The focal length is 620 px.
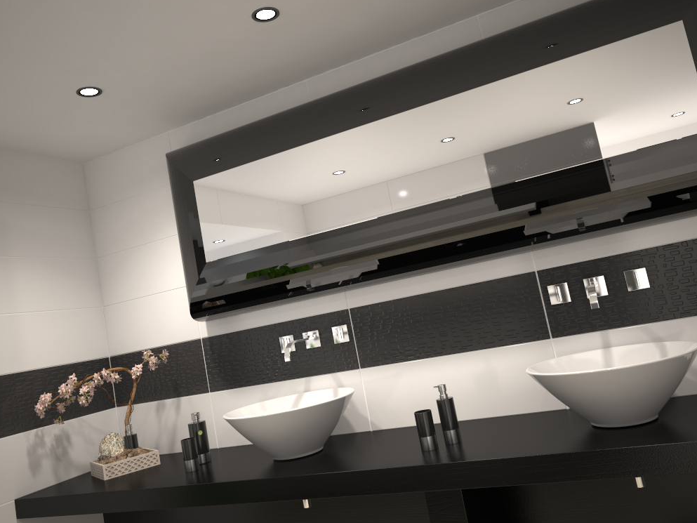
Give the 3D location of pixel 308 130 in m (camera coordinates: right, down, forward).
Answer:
(-0.17, -0.57, 2.69)

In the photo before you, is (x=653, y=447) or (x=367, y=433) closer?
(x=653, y=447)

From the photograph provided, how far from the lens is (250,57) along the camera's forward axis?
2650 mm

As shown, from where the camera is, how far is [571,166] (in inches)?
87.8

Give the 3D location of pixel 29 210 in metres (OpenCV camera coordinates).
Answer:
(-1.65, -0.27, 3.21)

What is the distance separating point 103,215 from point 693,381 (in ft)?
9.88

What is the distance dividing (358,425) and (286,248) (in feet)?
2.86

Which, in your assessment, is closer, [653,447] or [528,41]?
[653,447]

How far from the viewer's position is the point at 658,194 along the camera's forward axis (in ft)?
7.07

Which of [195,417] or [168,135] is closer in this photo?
[195,417]

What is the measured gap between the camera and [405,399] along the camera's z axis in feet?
9.07

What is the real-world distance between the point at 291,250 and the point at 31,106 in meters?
1.31

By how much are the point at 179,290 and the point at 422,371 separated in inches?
54.3

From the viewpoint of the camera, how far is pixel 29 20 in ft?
6.78

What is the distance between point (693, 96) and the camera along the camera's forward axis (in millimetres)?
2069

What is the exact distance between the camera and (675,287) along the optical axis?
232cm

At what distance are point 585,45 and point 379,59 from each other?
95cm

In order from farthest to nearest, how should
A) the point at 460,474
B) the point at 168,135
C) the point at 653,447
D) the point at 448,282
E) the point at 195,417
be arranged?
1. the point at 168,135
2. the point at 195,417
3. the point at 448,282
4. the point at 460,474
5. the point at 653,447

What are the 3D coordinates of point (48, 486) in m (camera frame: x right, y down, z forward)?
(-1.43, 1.07, 3.01)

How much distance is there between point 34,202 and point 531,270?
2.51 meters

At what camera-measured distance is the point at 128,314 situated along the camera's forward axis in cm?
344

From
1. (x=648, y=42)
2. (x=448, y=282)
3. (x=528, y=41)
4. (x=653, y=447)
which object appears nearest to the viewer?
(x=653, y=447)

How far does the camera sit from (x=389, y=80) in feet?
8.45
